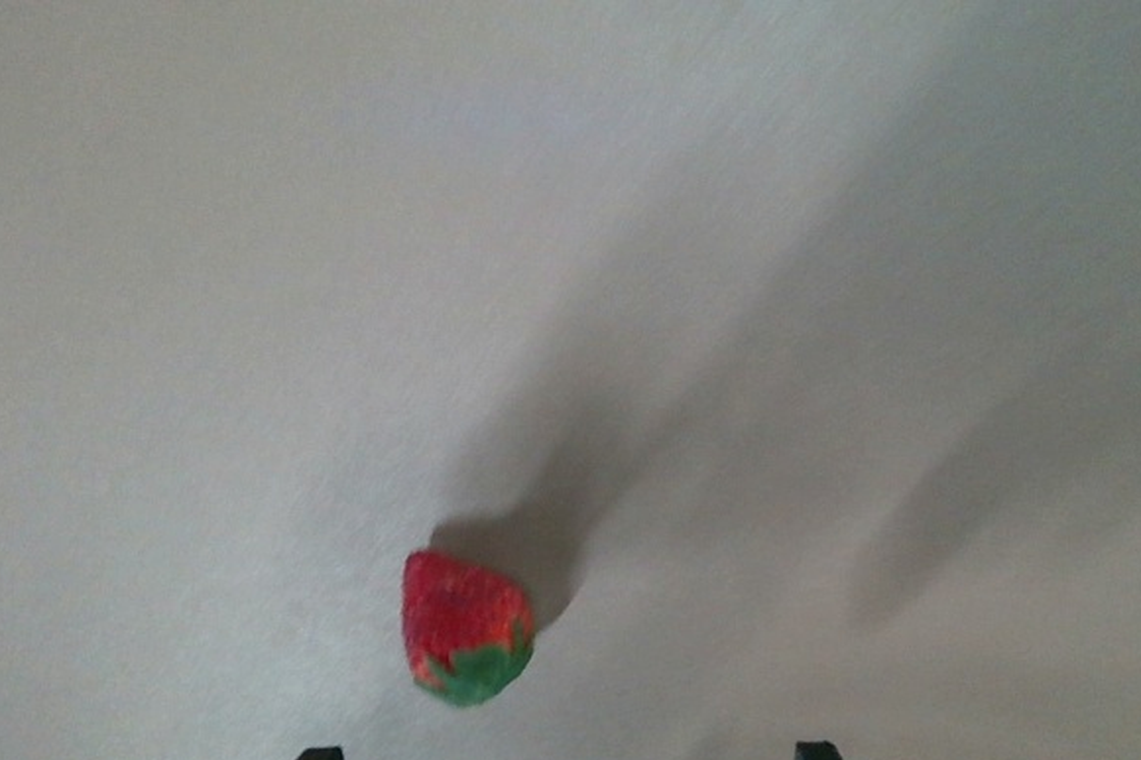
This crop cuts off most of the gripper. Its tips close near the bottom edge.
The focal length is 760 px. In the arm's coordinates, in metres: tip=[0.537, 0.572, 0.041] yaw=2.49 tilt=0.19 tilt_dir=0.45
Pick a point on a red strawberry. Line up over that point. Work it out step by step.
Red strawberry: pixel (467, 615)
Where the gripper would land: (592, 661)
Gap right in the picture ≈ -0.028 m
Gap up in the picture ≈ 0.022 m
Picture right, in the arm's axes = (cos(yaw), sin(yaw)) = (cos(2.49), sin(2.49)) = (-0.795, 0.606)
Picture up, in the arm's axes = (-sin(yaw), cos(yaw)) = (-0.606, -0.795)
Move = gap right · picture right + gap up · picture up = -0.028 · (-0.795, 0.606) + 0.022 · (-0.606, -0.795) = (0.009, -0.034) m
Goal = tip + move = (0.537, 0.572) + (0.009, -0.034) = (0.546, 0.538) m
Length of the move = √(0.009² + (-0.034)²) = 0.035 m
Lined up before moving (within 0.02 m)? 0.035 ≥ 0.02, so no
